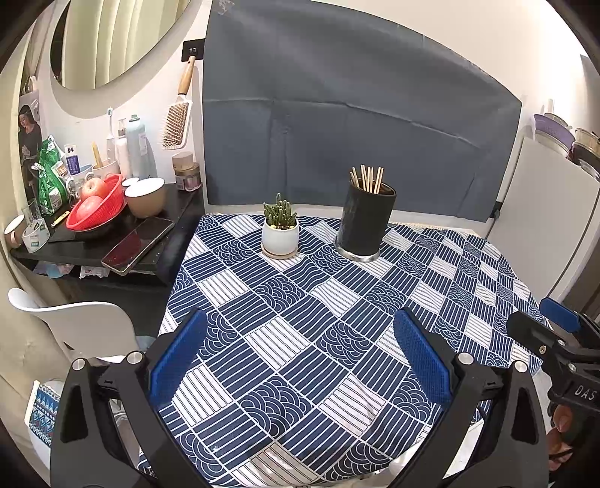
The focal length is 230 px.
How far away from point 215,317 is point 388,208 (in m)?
0.388

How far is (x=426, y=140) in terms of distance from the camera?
590 mm

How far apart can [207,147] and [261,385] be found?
0.568 metres

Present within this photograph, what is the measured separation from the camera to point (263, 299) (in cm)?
39.3

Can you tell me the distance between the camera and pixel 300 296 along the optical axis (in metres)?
0.412

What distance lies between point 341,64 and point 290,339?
62.7cm

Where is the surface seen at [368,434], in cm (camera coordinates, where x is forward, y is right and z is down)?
(21.6, 9.1, 24.7)

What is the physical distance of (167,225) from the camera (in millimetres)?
412

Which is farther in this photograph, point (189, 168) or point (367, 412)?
point (189, 168)

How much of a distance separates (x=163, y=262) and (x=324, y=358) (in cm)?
32.3

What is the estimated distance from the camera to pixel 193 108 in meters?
0.481

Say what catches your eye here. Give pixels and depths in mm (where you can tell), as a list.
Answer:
- white pot (281, 234): 450 mm
- white chair (75, 323)
- black cylindrical holder (364, 222): 464 mm
- black side shelf (87, 249)
- blue patterned cloth (337, 319): 376 mm

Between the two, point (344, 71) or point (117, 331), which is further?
point (344, 71)

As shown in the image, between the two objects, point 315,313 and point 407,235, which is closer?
point 315,313

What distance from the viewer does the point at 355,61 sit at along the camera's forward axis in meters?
0.446

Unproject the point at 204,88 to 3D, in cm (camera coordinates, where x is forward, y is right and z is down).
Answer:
(45.3, -24.0, -39.7)

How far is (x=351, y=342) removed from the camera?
0.342 metres

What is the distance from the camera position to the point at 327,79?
475 mm
